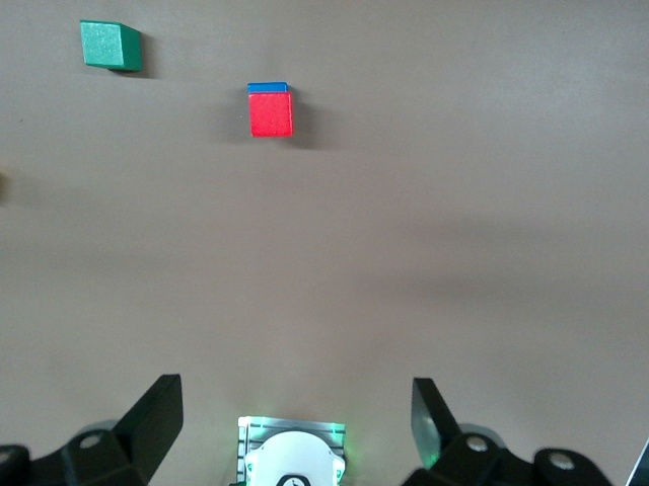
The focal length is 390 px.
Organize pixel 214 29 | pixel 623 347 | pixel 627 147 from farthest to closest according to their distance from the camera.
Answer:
pixel 623 347 → pixel 627 147 → pixel 214 29

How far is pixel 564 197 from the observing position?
59.1 centimetres

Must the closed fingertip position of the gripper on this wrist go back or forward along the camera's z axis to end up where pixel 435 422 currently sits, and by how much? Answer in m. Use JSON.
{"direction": "back", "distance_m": 0.045}

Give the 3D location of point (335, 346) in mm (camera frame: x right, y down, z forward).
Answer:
(14, 174, 669)

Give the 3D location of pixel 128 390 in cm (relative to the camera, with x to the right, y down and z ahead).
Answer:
(-35.4, 26.0, 69.3)

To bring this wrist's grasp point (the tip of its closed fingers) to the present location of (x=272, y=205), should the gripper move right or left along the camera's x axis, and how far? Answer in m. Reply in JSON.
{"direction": "left", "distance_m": 0.071}

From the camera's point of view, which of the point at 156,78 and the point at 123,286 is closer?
the point at 156,78

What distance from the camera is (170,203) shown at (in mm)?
586

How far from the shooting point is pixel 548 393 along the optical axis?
0.706 m

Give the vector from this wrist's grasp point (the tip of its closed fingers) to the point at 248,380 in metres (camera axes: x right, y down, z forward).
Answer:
(-0.127, 0.179, 0.525)

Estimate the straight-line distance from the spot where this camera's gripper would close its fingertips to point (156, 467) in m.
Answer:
0.059

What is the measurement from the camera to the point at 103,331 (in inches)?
25.75

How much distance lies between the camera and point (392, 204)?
59.1cm

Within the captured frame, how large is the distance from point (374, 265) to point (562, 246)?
29.8 cm

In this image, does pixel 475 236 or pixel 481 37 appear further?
pixel 475 236

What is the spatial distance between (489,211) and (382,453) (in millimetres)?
496

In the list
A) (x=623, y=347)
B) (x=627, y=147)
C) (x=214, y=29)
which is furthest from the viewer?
(x=623, y=347)

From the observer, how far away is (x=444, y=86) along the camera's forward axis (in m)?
0.538

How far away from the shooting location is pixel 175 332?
2.154 feet

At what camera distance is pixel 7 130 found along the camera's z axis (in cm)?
54.8

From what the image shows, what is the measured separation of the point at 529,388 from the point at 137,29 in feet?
2.763

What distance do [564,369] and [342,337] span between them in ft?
1.316

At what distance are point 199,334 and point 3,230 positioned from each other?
33.6 cm

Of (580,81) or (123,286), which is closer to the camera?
(580,81)

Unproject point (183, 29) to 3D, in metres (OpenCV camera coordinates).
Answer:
(-0.189, -0.283, 0.511)

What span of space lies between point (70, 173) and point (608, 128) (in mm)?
784

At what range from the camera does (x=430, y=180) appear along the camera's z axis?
0.580m
